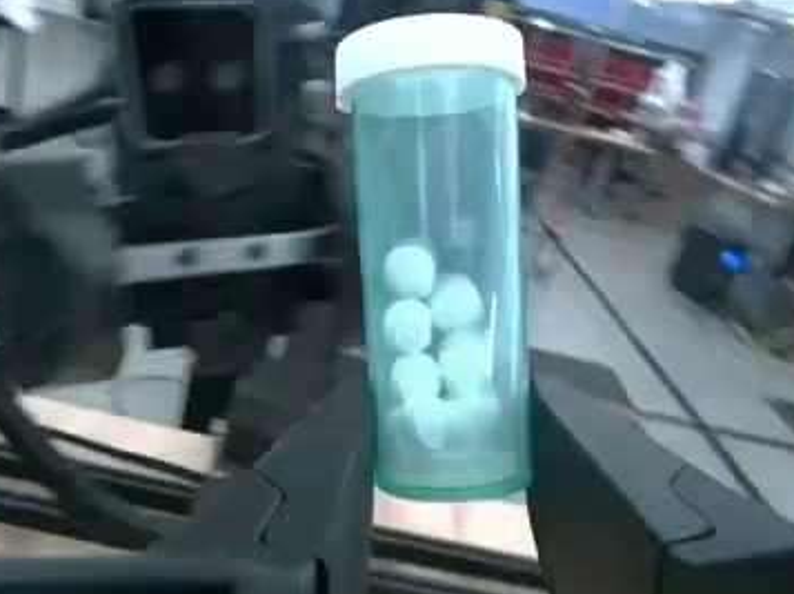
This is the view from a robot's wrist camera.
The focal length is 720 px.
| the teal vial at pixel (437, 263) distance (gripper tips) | 24 millimetres. |
